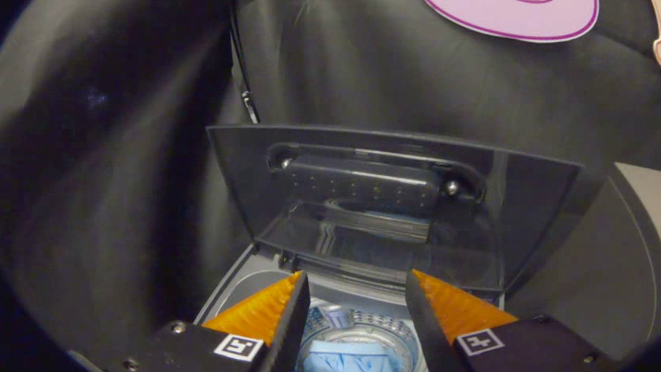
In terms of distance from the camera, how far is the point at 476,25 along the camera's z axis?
231 millimetres

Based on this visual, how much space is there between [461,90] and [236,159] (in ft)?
1.01

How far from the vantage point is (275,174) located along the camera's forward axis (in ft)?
0.82

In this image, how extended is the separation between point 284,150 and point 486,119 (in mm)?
289

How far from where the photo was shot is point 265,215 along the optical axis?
0.31 meters

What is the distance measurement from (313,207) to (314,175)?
0.05 m

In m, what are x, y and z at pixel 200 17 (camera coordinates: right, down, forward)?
(-0.204, -0.275, 0.271)

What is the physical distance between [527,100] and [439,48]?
0.15m

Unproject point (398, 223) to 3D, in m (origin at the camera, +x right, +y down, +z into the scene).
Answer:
(0.062, 0.040, 0.234)

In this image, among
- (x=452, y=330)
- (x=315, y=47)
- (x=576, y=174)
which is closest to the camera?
(x=452, y=330)

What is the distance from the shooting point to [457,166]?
17.6cm

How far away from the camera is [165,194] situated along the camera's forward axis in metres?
0.34

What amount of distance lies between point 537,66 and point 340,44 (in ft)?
0.93

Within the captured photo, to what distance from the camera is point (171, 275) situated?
347 millimetres

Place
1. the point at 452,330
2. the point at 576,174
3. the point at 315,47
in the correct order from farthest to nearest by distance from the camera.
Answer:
the point at 315,47 > the point at 576,174 > the point at 452,330

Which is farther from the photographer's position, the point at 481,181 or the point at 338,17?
the point at 338,17

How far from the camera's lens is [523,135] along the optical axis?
0.30 meters

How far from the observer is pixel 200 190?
15.80 inches

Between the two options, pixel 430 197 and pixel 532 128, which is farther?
pixel 532 128

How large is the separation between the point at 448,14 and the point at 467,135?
20.6 centimetres

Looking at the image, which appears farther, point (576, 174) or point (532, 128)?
point (532, 128)

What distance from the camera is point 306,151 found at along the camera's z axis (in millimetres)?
218

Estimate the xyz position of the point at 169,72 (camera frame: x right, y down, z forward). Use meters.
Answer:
(-0.236, -0.176, 0.285)
